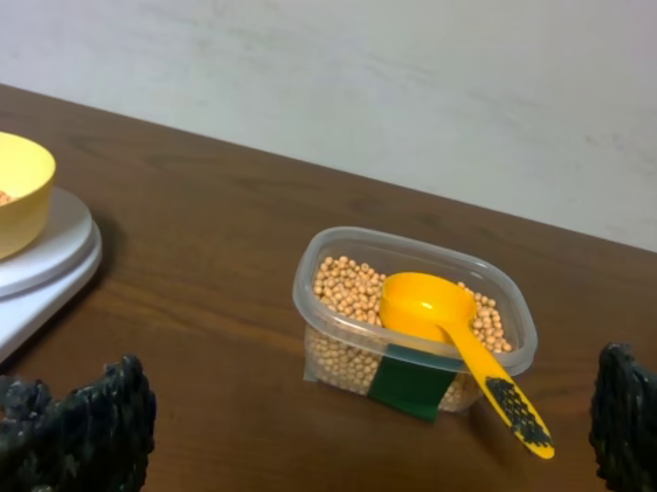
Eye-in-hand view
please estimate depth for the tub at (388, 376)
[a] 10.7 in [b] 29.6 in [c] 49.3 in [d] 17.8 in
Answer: [a]
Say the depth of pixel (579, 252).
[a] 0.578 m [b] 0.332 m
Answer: [a]
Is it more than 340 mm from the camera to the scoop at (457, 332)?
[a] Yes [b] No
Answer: [b]
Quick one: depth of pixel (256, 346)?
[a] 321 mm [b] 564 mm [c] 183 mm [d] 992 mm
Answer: [a]
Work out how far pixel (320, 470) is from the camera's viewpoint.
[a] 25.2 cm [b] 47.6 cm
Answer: [a]
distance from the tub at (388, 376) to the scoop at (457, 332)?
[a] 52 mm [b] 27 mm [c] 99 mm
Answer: [a]
